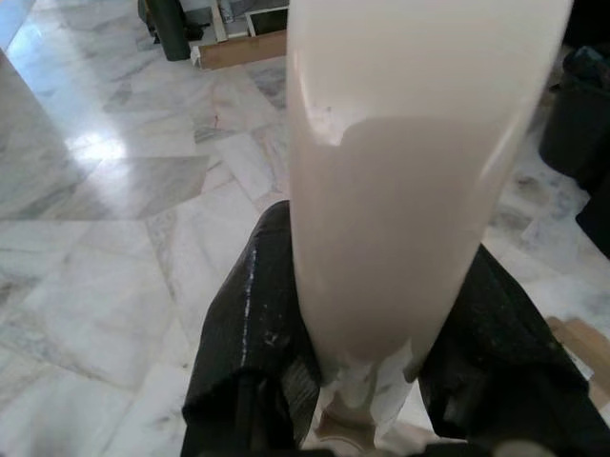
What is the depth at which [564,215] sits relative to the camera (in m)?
1.04

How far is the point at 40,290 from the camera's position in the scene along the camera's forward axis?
102.9cm

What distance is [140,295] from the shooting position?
0.99 meters

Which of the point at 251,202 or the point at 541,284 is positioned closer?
the point at 541,284

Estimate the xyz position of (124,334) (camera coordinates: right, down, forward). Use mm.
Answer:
(-433, 267, 918)

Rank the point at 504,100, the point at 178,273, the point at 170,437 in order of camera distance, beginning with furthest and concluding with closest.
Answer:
the point at 178,273 > the point at 170,437 > the point at 504,100

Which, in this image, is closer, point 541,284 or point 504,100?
point 504,100

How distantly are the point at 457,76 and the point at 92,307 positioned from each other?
1.10 metres

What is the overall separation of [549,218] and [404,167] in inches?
45.91

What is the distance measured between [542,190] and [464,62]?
4.094 ft

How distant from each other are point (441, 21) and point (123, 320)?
1.04 m

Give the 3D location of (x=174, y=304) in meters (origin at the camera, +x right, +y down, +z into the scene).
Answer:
(-0.327, 0.202, 0.960)

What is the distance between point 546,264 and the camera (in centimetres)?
94.2

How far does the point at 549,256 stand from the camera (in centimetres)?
95.6

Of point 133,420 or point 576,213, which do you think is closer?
point 133,420

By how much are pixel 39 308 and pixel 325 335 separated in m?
1.17

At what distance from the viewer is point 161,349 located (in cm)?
88.4

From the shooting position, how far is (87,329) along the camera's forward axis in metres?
0.94

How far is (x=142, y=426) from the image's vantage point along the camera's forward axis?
78.7 cm

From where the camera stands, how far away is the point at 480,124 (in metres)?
0.06

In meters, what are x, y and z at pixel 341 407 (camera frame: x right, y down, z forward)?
(0.007, 0.037, 0.076)

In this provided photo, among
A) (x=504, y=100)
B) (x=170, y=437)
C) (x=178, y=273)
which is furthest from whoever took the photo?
(x=178, y=273)

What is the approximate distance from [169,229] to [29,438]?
0.57 meters
